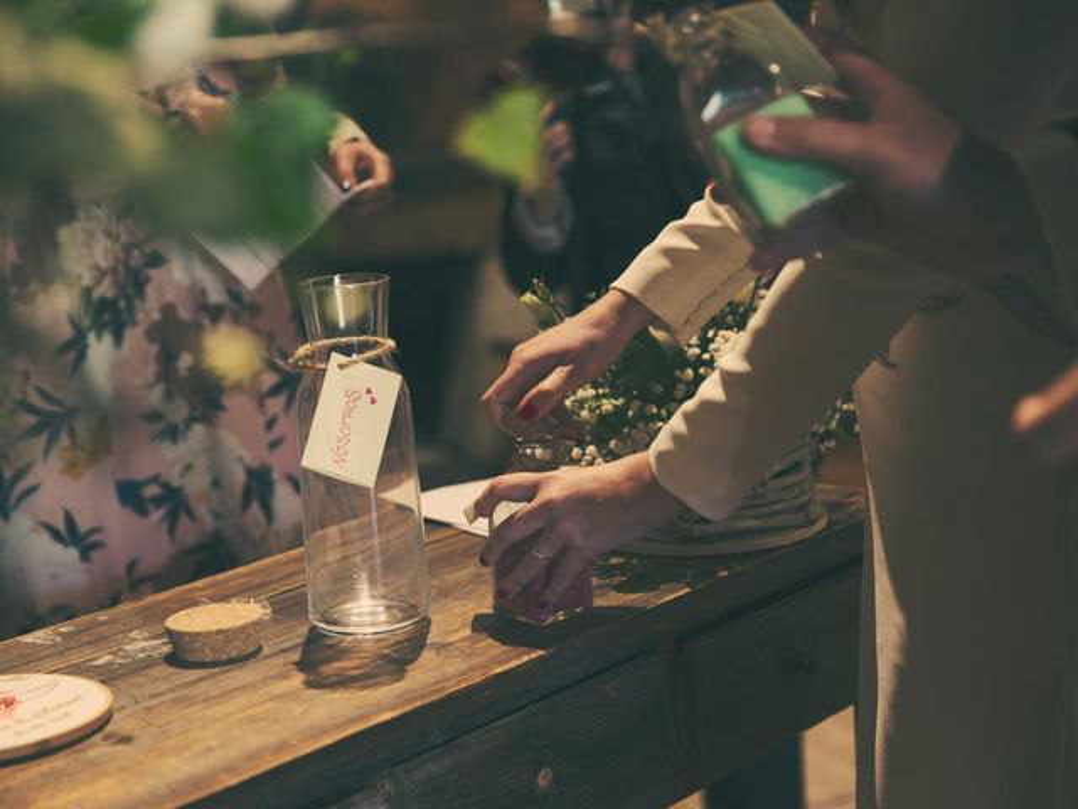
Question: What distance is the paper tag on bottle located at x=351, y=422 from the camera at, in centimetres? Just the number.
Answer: 161.6

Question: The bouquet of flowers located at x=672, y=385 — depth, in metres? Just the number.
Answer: 1.817

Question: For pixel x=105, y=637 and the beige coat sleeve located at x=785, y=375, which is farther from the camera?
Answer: pixel x=105, y=637

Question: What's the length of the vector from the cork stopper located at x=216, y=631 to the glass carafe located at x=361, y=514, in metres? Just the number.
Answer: 0.151

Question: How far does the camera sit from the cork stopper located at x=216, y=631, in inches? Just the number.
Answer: 62.9

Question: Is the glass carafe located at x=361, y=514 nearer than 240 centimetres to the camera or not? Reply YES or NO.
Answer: YES

